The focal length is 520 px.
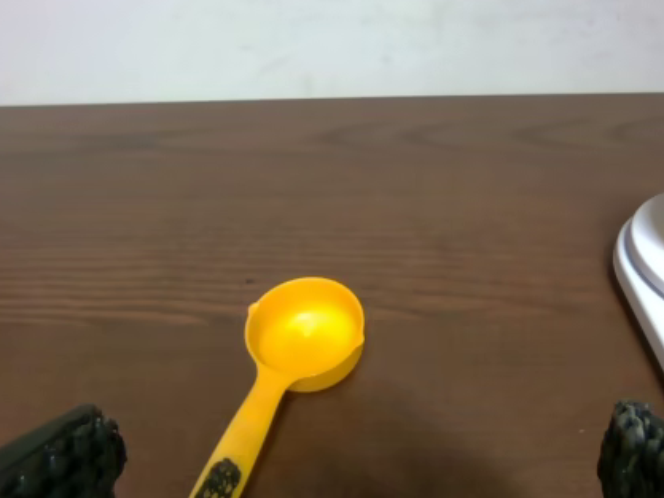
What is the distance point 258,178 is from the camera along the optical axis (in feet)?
1.512

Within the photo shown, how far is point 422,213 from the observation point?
1.332ft

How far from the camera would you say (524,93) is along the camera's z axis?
0.586 m

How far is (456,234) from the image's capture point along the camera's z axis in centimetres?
38.3

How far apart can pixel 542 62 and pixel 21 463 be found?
61.2cm

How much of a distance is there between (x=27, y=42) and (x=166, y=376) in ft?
1.532

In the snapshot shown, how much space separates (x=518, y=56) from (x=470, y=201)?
244 mm

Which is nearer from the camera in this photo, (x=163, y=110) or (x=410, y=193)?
(x=410, y=193)

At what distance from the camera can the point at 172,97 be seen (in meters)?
0.606

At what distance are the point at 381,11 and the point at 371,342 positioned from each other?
38.3 centimetres

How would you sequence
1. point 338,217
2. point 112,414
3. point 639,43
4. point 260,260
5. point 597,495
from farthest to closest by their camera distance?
point 639,43, point 338,217, point 260,260, point 112,414, point 597,495

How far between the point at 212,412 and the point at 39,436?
206 millimetres

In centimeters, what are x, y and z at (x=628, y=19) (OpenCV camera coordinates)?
(31.7, -24.6, 53.2)

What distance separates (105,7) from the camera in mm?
548

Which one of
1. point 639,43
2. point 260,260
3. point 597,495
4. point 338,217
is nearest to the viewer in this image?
point 597,495

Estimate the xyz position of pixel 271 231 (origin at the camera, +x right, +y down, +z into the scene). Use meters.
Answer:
(-0.045, -0.013, 0.399)

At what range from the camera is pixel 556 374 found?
278mm

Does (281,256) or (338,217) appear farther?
(338,217)

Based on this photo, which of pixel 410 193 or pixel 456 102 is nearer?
pixel 410 193

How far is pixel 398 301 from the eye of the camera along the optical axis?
0.331m

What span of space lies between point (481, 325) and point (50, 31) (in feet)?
1.777

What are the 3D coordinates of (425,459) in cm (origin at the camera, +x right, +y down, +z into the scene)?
(4.6, 10.1, 24.5)

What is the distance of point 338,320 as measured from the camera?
0.989ft
